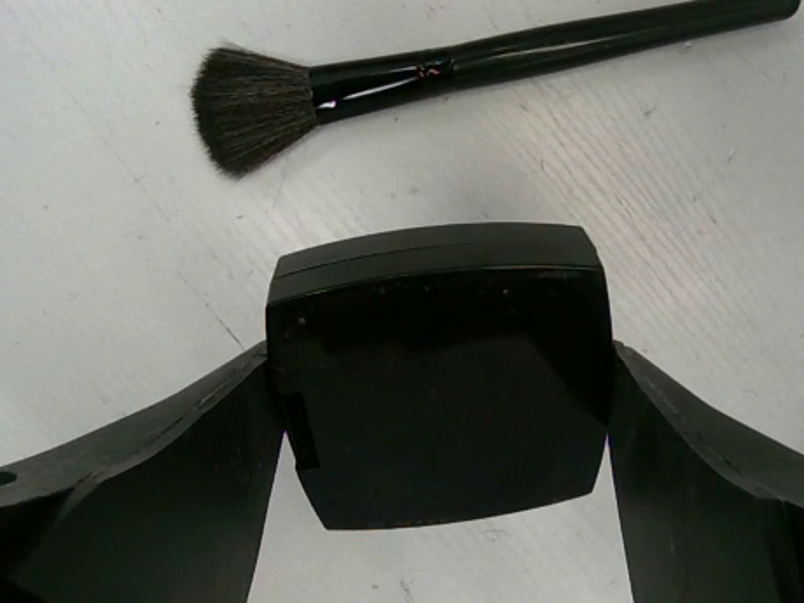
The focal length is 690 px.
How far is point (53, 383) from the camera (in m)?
0.243
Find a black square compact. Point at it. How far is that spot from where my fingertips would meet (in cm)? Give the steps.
Where the fingertips would meet: at (448, 363), depth: about 14.9 cm
Black square compact: at (434, 383), depth: about 13.5 cm
Ahead = object depth - fingertip depth = 13.5 - 14.9 = -1.4 cm
Right of the fingertips: about -0.2 cm
Down from the fingertips: about 0.2 cm
Distance = sqrt(ahead^2 + right^2 + down^2) = sqrt((-1.4)^2 + (-0.2)^2 + 0.2^2) = 1.4 cm
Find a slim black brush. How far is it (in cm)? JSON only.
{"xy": [478, 56], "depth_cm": 21.0}
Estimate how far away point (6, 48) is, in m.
0.225
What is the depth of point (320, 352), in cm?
13.0
